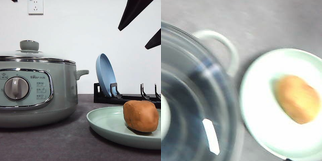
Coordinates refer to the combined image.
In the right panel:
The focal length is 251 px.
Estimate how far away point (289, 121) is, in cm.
45.9
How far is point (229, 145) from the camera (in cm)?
29.5
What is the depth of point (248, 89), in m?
0.45
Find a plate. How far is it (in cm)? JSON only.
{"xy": [260, 113], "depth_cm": 45.1}
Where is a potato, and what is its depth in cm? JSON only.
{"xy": [297, 98], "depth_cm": 42.5}
